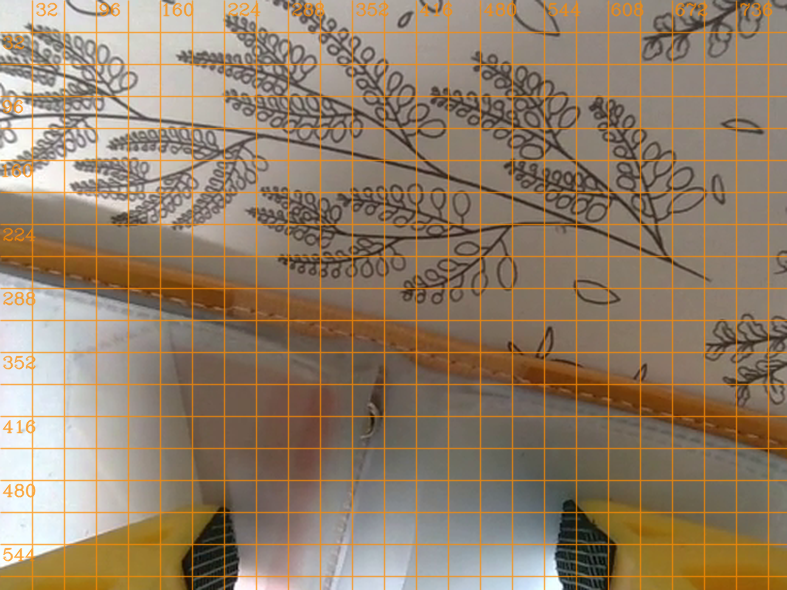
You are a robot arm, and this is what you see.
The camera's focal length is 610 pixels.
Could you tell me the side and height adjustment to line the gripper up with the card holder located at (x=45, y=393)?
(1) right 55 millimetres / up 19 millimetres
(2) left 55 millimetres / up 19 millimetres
2

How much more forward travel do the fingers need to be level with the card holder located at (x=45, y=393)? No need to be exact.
10 millimetres

